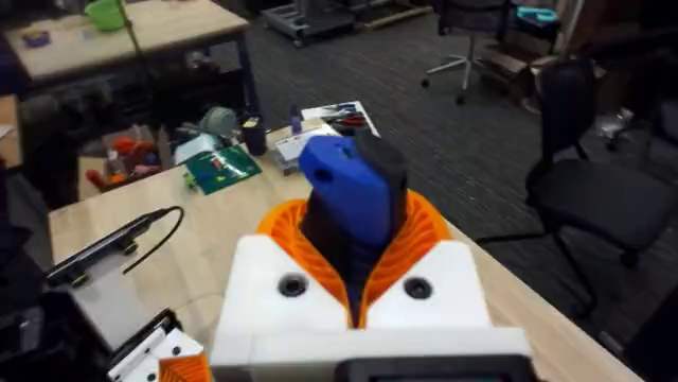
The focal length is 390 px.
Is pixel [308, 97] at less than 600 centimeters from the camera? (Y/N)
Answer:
Y
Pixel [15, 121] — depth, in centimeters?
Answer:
Roughly 154.6 centimeters.
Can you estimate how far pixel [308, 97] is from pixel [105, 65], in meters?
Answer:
Roughly 1.517 meters.
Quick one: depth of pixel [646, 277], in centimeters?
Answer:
175.3 centimeters.
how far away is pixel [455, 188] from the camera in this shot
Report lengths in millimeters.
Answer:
About 2267 millimeters from the camera.
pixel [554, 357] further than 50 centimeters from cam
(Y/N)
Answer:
Y
